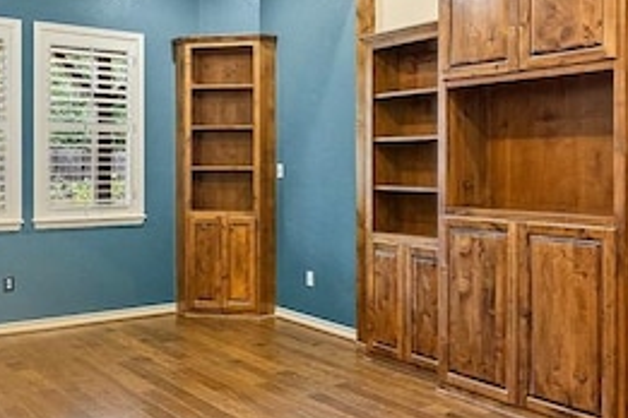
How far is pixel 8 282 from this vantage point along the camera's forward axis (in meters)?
5.54

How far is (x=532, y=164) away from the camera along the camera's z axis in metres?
4.32

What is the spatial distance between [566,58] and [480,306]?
1408 mm

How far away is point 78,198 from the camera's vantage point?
19.5 feet

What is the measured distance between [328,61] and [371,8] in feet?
2.39

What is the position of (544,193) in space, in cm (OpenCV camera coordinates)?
(130, -10, 427)

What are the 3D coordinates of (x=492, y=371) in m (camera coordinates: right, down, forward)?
(0.96, 0.89, 4.09)

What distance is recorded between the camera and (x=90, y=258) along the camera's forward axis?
19.7ft

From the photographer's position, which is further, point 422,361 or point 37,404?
point 422,361

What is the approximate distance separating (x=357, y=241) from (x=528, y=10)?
2.11 meters

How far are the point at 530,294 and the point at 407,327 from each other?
42.3 inches

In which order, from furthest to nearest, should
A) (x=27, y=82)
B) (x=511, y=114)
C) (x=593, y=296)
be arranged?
(x=27, y=82) → (x=511, y=114) → (x=593, y=296)

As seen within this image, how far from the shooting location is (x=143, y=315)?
20.5 feet

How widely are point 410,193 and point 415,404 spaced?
166 cm

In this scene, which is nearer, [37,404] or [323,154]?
[37,404]

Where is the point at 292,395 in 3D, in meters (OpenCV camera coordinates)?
(-0.14, 1.08, 4.20)

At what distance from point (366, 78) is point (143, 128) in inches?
89.1

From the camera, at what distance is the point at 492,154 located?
4.53 m

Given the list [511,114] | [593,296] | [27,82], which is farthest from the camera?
[27,82]

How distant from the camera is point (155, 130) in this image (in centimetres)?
642

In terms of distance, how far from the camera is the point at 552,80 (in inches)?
165

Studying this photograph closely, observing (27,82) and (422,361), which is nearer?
(422,361)

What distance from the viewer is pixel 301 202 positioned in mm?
6160
